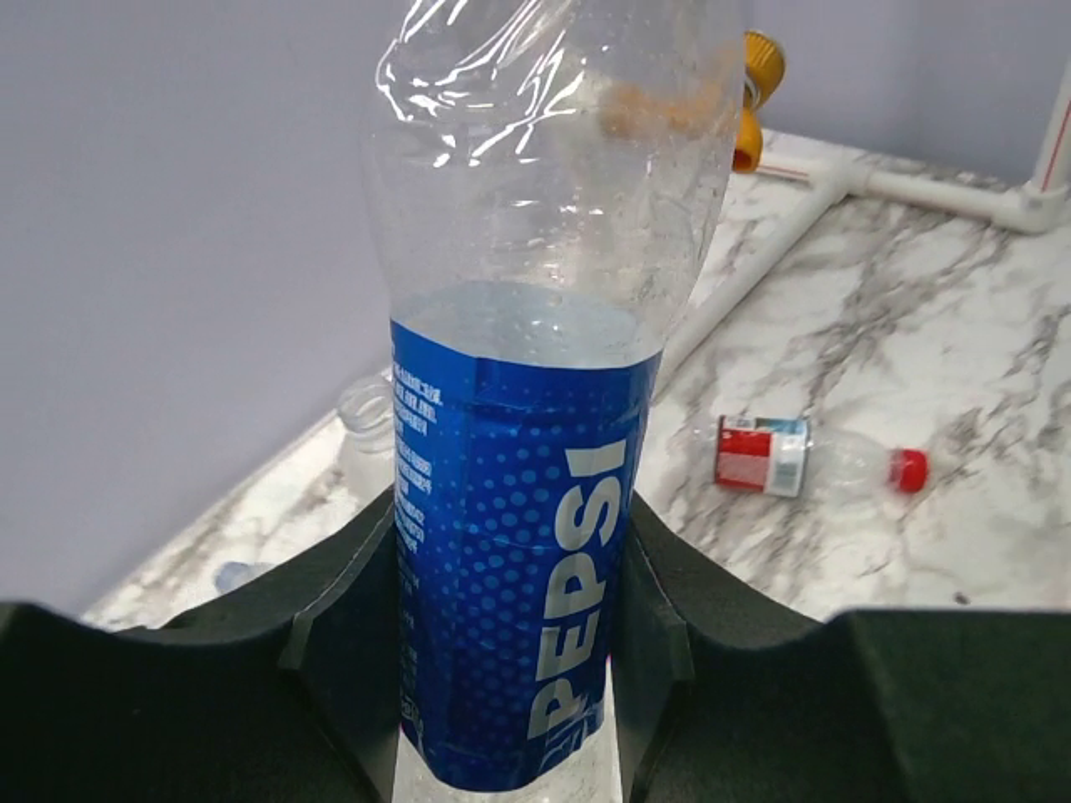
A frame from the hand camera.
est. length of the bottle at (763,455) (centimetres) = 15.5
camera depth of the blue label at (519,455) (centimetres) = 8.9
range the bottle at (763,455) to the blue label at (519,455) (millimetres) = 435
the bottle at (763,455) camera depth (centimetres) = 48.9
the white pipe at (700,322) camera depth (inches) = 25.3
